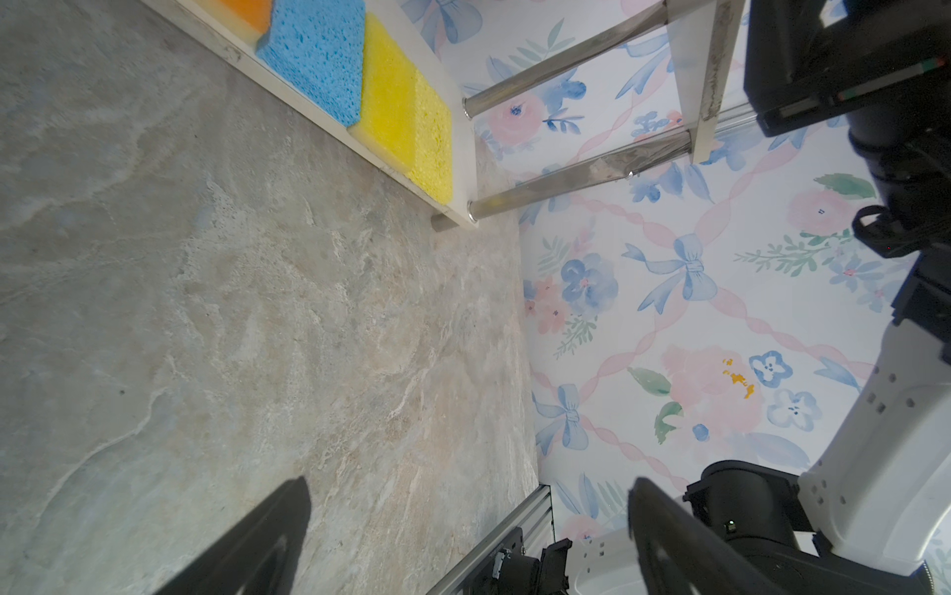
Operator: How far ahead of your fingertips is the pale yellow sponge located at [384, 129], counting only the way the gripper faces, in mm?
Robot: 278
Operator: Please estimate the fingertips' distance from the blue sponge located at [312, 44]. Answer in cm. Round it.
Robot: 30
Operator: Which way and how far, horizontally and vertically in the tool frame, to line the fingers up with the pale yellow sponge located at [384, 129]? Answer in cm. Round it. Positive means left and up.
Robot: [+7, +9]
